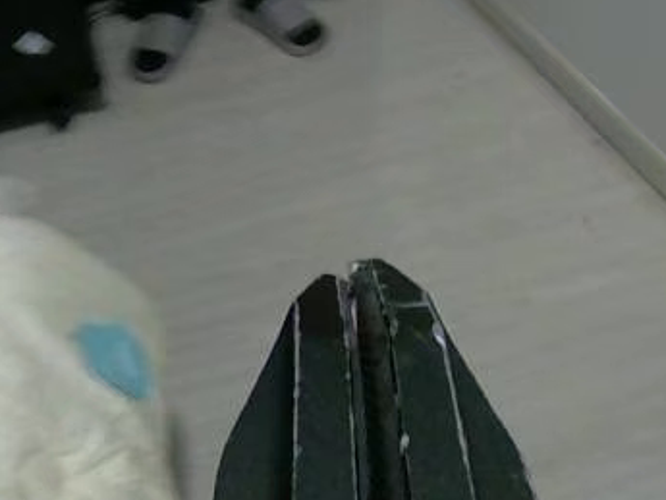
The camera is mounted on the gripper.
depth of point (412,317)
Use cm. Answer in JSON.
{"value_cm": 9.4}

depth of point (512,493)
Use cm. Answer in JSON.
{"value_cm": 7.6}

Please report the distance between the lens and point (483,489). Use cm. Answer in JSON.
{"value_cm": 7.4}

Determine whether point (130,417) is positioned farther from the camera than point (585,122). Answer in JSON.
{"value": false}

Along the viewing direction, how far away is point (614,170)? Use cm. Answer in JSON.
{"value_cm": 122.4}

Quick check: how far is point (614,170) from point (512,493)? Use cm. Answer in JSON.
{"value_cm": 122.9}

